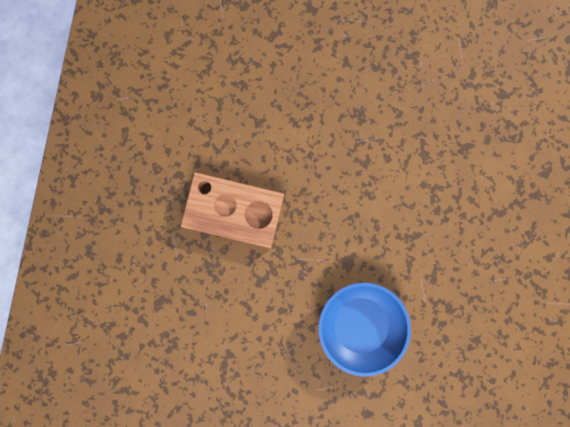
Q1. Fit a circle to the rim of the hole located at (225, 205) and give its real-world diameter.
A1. 0.025 m

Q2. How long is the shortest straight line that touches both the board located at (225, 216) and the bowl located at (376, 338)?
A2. 0.082 m

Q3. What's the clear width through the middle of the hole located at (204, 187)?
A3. 0.015 m

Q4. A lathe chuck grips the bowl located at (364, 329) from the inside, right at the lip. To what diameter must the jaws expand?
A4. 0.090 m

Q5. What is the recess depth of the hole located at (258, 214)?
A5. 0.010 m

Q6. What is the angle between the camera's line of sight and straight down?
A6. 3 degrees

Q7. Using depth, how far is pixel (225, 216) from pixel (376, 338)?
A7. 0.213 m

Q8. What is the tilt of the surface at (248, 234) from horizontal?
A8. 0 degrees

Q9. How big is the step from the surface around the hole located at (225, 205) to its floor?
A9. 0.006 m

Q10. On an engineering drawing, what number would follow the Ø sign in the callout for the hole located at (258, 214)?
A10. 0.031 m

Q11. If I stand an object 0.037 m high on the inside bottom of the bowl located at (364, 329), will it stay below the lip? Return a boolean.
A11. false

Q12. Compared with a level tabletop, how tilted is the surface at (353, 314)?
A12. 0 degrees

